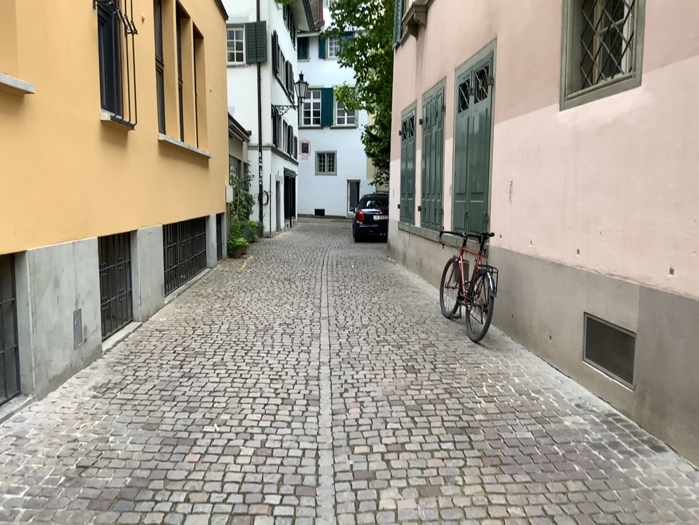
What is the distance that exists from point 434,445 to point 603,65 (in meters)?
2.99

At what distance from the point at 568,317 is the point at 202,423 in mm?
2844

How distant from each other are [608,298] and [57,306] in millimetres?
3920

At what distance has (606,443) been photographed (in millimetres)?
3391

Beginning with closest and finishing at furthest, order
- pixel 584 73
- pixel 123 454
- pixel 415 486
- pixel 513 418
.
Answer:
pixel 415 486 < pixel 123 454 < pixel 513 418 < pixel 584 73

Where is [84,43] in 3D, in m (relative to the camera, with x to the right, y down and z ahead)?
(-2.07, -1.75, 4.64)

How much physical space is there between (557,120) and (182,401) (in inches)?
143

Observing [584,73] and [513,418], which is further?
[584,73]

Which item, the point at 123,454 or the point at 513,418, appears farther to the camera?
the point at 513,418

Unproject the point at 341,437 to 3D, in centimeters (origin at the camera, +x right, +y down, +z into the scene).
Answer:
(-1, 107, 358)

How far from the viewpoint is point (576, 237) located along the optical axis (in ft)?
14.5

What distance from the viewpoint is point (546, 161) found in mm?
4918

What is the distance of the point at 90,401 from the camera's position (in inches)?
156

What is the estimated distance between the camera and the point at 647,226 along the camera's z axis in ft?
11.6

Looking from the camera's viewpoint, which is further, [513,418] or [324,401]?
[324,401]

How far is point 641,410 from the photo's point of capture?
3.60 meters

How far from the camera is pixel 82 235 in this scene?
466 cm

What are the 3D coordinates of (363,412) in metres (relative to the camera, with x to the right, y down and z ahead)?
(0.13, 1.02, 3.96)

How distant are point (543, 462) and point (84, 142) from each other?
4082 mm

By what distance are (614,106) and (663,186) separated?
82cm

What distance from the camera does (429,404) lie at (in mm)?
4090

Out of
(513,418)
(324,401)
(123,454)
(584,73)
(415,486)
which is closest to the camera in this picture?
(415,486)

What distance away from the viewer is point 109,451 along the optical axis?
128 inches
